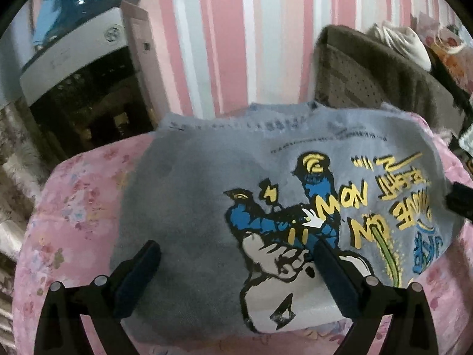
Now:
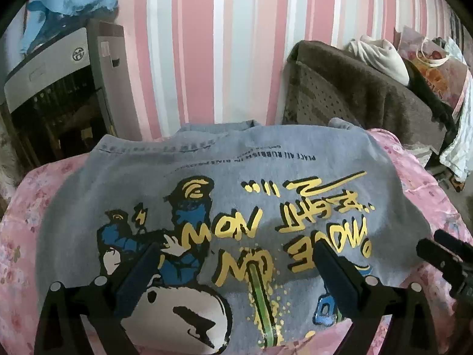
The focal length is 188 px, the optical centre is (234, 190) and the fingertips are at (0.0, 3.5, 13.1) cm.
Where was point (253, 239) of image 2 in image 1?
[367, 206]
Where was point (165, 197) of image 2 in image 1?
[292, 171]
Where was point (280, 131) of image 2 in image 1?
[359, 114]
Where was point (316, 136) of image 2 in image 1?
[383, 120]
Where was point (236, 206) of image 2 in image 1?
[351, 179]
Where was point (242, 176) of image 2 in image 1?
[350, 152]
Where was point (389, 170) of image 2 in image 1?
[435, 151]
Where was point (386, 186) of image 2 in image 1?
[435, 165]
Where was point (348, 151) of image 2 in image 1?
[408, 135]
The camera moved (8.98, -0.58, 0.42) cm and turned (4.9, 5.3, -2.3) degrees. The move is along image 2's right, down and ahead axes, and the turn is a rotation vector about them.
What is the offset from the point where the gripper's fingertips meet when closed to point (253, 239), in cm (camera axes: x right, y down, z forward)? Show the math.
In image 1: (367, 206)
Lens distortion: too large to triangulate
Estimated depth: about 12.5 cm
Right of the camera = (x - centre x) * depth / focal length = (253 - 234) * 12.5 / 188 = 1.3 cm
Down from the camera = (y - centre y) * depth / focal length = (239 - 190) * 12.5 / 188 = 3.3 cm
From the fingertips = (right, down, depth) - fingertips = (1.3, 3.3, 12.5) - (0.0, 3.5, 13.1) = (1.3, -0.2, -0.6) cm
Would the fingertips close on that exact spot? yes
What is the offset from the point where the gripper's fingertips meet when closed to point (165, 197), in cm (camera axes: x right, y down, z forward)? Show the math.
In image 1: (292, 171)
Lens distortion: small
Without the rotation = (292, 171) rotated by (-4.9, -5.3, 2.3) degrees = (274, 189)
Disparity in x = 274 - 165 = 109 px
Pixels from centre = 274 - 234 = 40 px
Depth = (focal length * move right - pixels from centre * move ahead) / disparity = (188 * 8.98 - 40 * 0.42) / 109 = (1688.24 - 16.8) / 109 = 1671.44 / 109 = 15.3 cm
Right of the camera: about -5.9 cm
Down from the camera: about 0.6 cm
From the fingertips = (right, down, depth) - fingertips = (-5.9, 0.6, 15.3) - (0.0, 3.5, 13.1) = (-5.9, -2.9, 2.2) cm
Would the fingertips close on that exact spot? no
